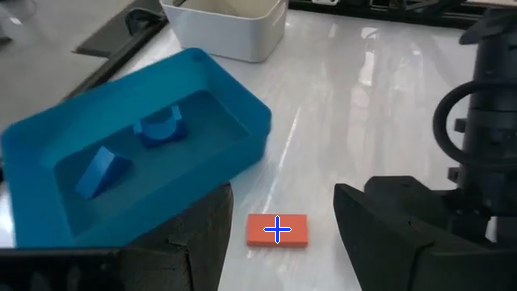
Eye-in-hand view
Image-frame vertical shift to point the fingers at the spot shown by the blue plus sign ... Down
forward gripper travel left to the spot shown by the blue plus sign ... 12 cm
